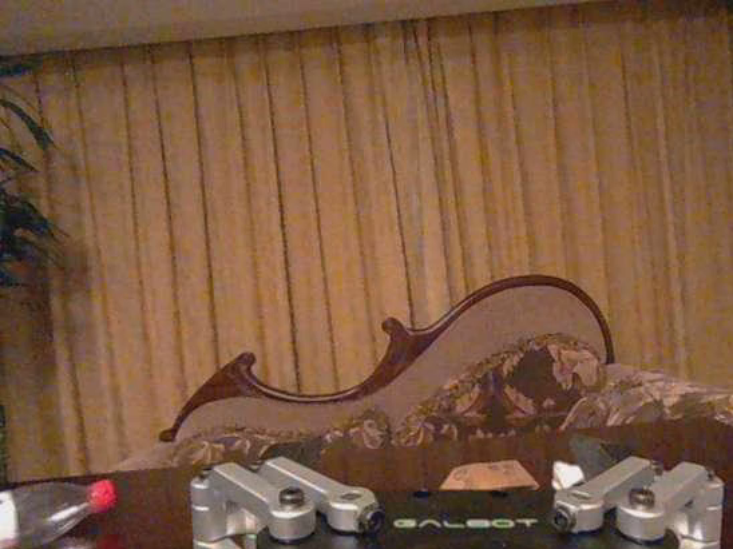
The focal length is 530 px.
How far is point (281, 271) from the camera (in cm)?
244.8
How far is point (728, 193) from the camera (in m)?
2.471
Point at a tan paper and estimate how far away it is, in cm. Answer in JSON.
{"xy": [495, 474], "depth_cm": 47.7}
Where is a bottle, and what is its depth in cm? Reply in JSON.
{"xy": [36, 513], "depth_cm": 52.1}
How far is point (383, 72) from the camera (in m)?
2.421
